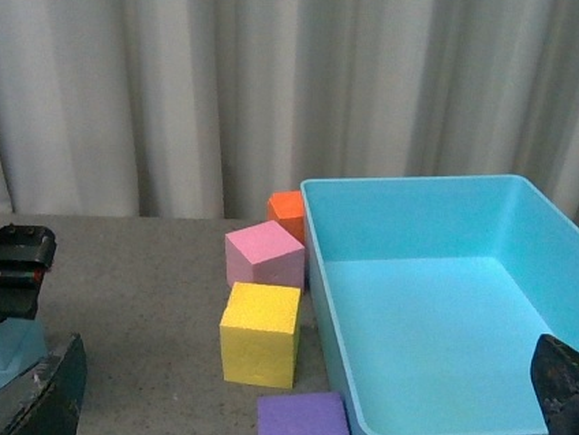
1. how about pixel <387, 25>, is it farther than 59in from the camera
nope
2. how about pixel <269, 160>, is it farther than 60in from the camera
nope
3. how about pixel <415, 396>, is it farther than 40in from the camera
nope
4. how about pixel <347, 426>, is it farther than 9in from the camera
yep
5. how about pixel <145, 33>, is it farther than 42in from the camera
nope
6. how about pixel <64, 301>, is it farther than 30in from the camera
nope
